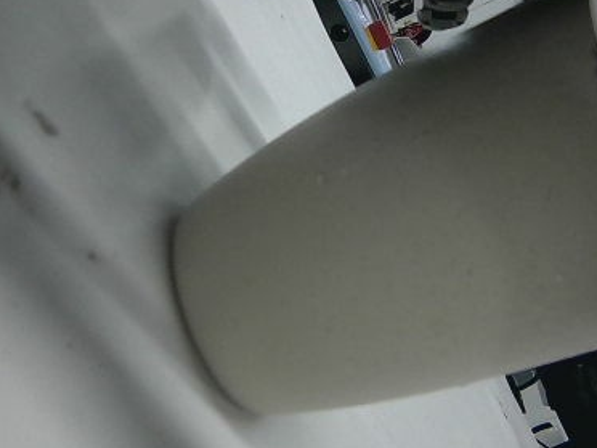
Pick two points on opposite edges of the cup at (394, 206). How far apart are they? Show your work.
Real size ≈ 6.1 cm
Opposite edges: (366, 85), (437, 389)
Apparent size = sqrt((437 - 366)^2 + (389 - 85)^2) = 312 px
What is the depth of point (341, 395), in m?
0.15
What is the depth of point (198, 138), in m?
0.21
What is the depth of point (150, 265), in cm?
15.2
